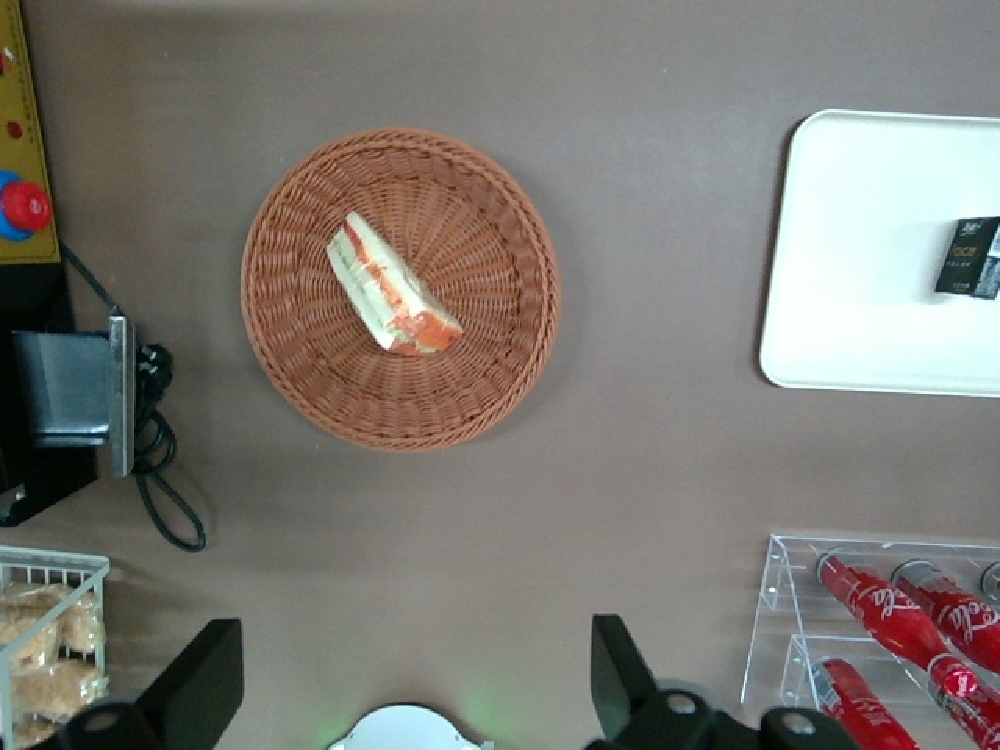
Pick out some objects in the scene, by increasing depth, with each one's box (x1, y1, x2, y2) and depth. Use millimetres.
- plastic-wrapped bread: [327, 211, 462, 355]; 485 mm
- red Coca-Cola bottle: [817, 550, 977, 697]; 566 mm
- round wicker basket: [241, 130, 559, 452]; 583 mm
- red Coca-Cola bottle: [892, 559, 1000, 672]; 585 mm
- white rectangular tray: [761, 109, 1000, 397]; 585 mm
- red Coca-Cola bottle: [811, 658, 920, 750]; 589 mm
- plastic-wrapped bread: [11, 659, 108, 723]; 652 mm
- plastic-wrapped bread: [0, 581, 106, 655]; 654 mm
- clear acrylic bin: [741, 536, 1000, 750]; 665 mm
- clear acrylic bin: [0, 545, 109, 747]; 674 mm

